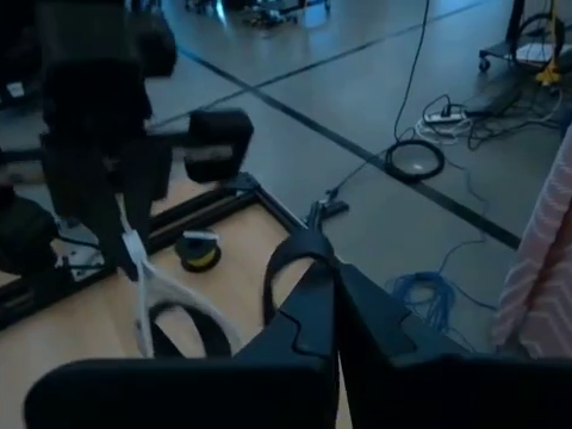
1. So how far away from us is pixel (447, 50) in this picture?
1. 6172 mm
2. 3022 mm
2
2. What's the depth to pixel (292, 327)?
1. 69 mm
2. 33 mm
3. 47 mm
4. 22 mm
1
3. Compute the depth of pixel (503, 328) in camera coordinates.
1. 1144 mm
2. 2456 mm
1
